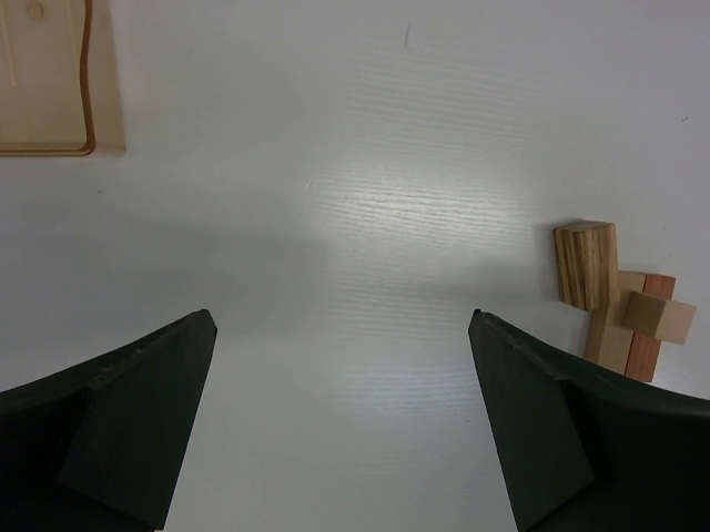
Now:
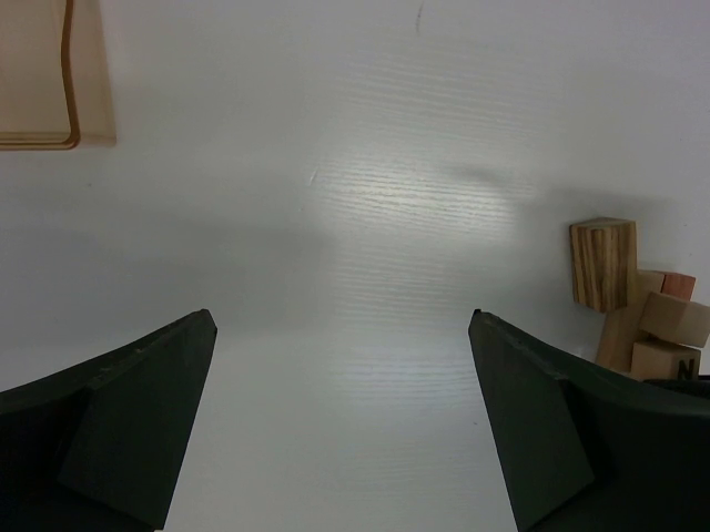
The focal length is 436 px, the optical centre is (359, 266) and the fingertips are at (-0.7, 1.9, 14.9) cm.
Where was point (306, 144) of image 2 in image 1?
[303, 153]
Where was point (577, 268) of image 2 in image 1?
[562, 269]
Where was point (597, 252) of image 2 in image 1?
[580, 253]
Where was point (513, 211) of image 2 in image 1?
[498, 215]
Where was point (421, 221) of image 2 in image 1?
[411, 224]
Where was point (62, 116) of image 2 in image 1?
[79, 126]
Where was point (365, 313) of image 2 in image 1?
[359, 313]
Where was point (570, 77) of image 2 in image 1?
[551, 89]
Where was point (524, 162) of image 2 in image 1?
[508, 168]
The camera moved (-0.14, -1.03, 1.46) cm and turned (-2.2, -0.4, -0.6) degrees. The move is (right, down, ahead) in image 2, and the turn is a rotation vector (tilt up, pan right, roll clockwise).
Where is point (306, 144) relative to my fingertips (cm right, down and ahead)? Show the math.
Same point in image 1: (303, 153)
Lens distortion: small
Corrected for the turn = (303, 153) rotated by (2.2, 0.4, 0.6) degrees = (307, 134)
Shift in y = 134 - 144 = -10 px
Pixels from centre = 134 - 266 = -132 px
Depth = (focal length * move down - pixels from centre * move ahead) / shift = (436 * (-1.03) - (-132) * 1.46) / (-10) = (-449.08 - (-192.72)) / (-10) = -256.36 / (-10) = 25.6 cm
Right of the camera = (x - centre x) * depth / focal length = (306 - 359) * 25.6 / 436 = -3.1 cm
Down from the camera = (y - centre y) * depth / focal length = (144 - 266) * 25.6 / 436 = -7.2 cm
From the fingertips = (right, down, depth) - fingertips = (-3.1, -7.2, 25.6) - (-0.7, 1.9, 14.9) = (-2.4, -9.1, 10.7) cm
Between the fingers? no
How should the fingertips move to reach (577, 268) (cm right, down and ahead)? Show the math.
Same point in image 1: (562, 269)
Lens distortion: small
Corrected for the turn = (562, 269) rotated by (2.2, 0.4, 0.6) degrees = (566, 254)
Shift in y = 254 - 268 = -14 px
Pixels from centre = 254 - 266 = -12 px
Depth = (focal length * move down - pixels from centre * move ahead) / shift = (436 * (-1.03) - (-12) * 1.46) / (-14) = (-449.08 - (-17.52)) / (-14) = -431.56 / (-14) = 30.8 cm
Right of the camera ≈ 15.5 cm
Down from the camera ≈ 0.1 cm
From the fingertips = (right, down, depth) - fingertips = (15.5, 0.1, 30.8) - (-0.7, 1.9, 14.9) = (16.2, -1.8, 15.9) cm
Between the fingers? no
